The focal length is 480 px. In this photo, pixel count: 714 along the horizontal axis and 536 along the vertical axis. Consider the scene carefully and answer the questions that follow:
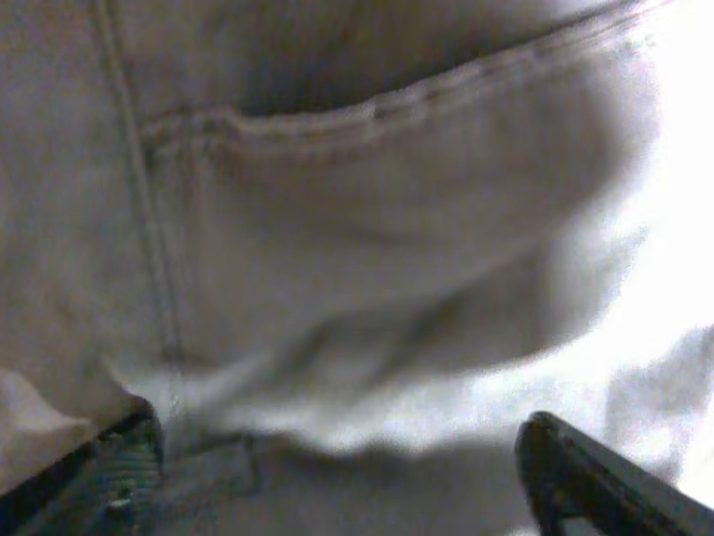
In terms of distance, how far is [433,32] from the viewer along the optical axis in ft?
0.359

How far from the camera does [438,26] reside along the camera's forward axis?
110mm

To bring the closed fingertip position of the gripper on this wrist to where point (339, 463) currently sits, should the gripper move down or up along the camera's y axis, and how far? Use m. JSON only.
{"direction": "down", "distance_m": 0.019}

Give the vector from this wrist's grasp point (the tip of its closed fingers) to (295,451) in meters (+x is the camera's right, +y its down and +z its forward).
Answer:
(-0.012, 0.014, 0.029)

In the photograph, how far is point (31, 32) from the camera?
0.269 feet

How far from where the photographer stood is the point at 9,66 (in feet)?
0.268

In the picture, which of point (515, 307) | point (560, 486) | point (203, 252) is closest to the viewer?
point (560, 486)

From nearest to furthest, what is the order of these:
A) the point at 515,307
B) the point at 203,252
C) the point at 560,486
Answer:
the point at 560,486
the point at 203,252
the point at 515,307

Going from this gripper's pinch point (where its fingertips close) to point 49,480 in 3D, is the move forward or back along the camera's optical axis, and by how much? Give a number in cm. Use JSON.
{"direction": "back", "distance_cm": 3.2}

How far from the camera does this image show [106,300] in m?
0.098

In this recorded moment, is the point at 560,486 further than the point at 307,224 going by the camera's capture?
No

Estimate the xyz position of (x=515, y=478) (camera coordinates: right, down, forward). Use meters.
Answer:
(0.050, 0.067, 0.155)

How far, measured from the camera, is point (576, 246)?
0.137 metres

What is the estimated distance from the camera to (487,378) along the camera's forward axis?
141 millimetres

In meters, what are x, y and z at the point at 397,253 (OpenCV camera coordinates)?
(0.010, -0.003, 0.118)

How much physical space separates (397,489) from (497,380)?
4.3 cm

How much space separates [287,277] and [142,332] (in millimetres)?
34

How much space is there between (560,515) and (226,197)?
0.086 metres

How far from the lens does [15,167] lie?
8.6 cm

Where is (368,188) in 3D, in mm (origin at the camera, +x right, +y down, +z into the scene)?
(2, -18, 111)

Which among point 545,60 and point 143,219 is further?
point 545,60

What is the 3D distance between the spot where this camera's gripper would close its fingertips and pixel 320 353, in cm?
2.8

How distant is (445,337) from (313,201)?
5.3 centimetres

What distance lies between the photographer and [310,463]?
0.417 feet

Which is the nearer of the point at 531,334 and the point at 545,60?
the point at 545,60

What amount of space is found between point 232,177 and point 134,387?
5.1 cm
